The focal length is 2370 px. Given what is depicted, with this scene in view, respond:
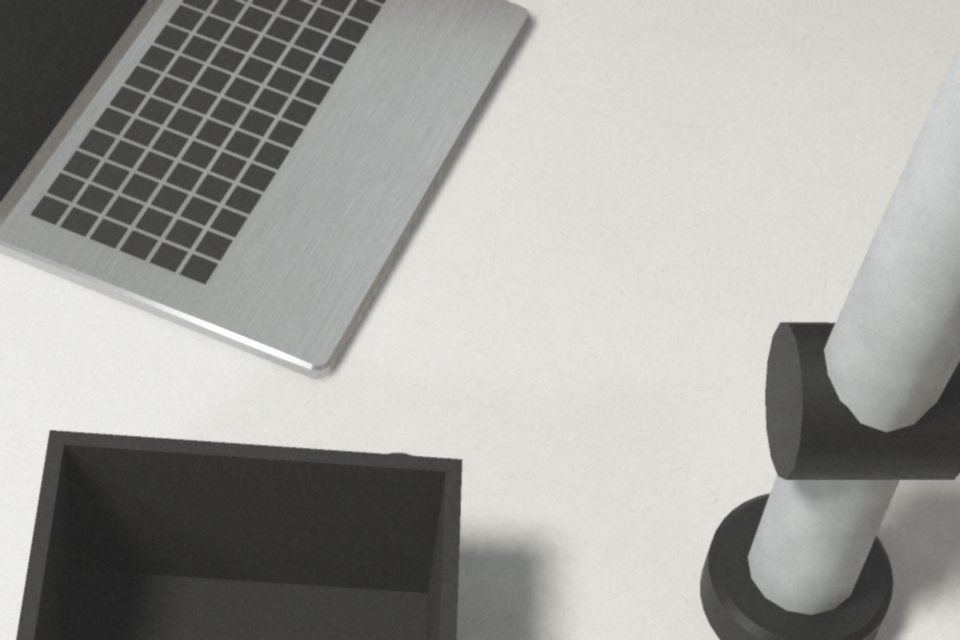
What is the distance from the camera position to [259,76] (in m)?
1.436

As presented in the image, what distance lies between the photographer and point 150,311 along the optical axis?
133.5cm

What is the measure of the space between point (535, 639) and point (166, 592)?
0.193 meters

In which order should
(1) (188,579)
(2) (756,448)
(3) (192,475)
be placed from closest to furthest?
(3) (192,475) → (1) (188,579) → (2) (756,448)

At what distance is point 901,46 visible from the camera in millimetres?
1520

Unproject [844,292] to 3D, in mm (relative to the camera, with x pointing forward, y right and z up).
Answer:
(1394, 214, 16)

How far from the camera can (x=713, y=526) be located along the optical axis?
128.8 centimetres

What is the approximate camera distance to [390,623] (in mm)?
1231

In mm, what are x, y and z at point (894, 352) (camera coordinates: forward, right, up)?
(1025, 179, -14)

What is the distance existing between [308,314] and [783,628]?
322mm

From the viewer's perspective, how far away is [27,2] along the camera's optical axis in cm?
137.1

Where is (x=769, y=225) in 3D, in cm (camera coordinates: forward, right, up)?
(142.0, 17.3, 5.7)

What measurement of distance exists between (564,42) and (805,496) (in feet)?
1.468

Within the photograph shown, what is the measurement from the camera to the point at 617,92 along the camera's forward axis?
147.3 centimetres

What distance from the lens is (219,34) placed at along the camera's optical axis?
1454 mm

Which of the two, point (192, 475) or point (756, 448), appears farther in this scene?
point (756, 448)

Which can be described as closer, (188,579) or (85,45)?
(188,579)

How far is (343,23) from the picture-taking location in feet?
4.819

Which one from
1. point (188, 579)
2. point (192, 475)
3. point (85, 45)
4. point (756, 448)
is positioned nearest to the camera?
point (192, 475)

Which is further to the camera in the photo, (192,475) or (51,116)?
(51,116)

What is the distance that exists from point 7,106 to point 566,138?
0.335 metres

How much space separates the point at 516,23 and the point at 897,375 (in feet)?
1.695

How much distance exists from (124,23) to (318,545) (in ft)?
1.300
